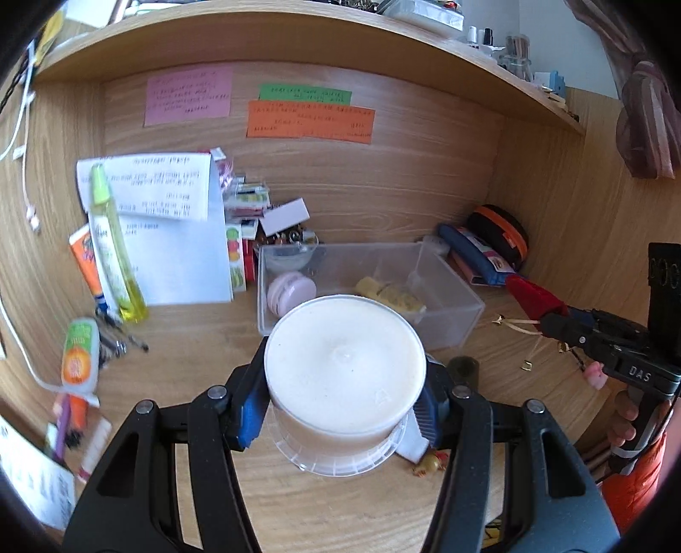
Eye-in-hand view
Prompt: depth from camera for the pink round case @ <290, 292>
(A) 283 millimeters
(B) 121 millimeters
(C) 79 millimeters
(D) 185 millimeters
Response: (A)

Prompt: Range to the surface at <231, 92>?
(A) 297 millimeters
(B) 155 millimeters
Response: (A)

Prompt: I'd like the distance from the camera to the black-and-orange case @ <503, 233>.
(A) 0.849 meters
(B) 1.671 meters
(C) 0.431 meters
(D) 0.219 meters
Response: (C)

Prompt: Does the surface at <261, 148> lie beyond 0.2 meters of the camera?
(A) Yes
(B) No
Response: (A)

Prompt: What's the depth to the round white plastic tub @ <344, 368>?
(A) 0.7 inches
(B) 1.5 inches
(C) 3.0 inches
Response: (C)

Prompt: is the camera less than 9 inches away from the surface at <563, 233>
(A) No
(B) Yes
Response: (A)

